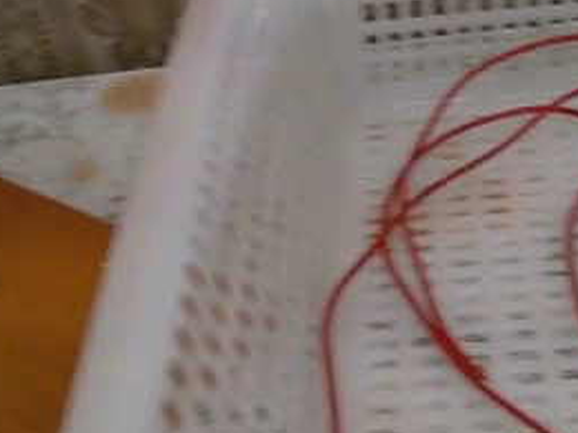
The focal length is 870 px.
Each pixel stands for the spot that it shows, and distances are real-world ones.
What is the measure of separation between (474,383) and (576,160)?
0.128m

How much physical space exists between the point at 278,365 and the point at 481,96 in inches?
7.97

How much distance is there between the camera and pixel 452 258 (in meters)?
0.325

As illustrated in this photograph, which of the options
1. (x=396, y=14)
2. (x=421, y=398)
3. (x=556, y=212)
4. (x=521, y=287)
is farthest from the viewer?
(x=396, y=14)

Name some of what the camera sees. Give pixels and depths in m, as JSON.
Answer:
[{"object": "white basket", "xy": [158, 400], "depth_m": 0.173}]

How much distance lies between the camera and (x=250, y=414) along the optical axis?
0.716 ft

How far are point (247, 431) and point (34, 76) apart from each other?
1.142 ft

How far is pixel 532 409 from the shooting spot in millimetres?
267

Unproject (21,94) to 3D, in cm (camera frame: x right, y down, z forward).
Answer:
(-14.2, -6.5, 48.0)

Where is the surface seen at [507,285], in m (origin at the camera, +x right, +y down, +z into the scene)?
(0.080, 0.025, 0.310)

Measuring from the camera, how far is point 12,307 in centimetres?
32.2

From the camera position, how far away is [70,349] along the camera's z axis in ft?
0.991

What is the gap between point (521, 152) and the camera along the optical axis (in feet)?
1.206

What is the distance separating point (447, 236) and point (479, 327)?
4.9 cm

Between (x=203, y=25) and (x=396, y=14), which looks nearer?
(x=203, y=25)

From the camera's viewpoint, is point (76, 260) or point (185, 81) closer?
point (185, 81)

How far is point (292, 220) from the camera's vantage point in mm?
301

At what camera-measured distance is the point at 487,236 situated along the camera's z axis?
0.332 m
